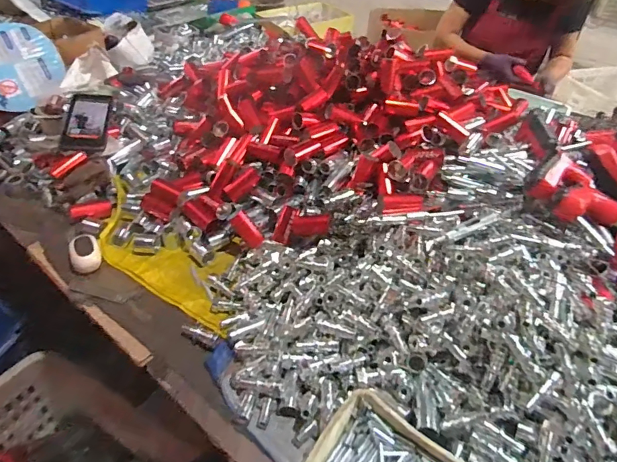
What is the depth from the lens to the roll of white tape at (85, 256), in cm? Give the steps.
Opposite edges: (85, 233), (85, 275)
Real size parallel to the image plane: about 6.4 cm
Apparent size = 275 - 233 = 42 px
Focal length: about 430 px
Distance from the camera = focal length * real size / apparent size = 430 * 6.4 / 42 = 65.5 cm
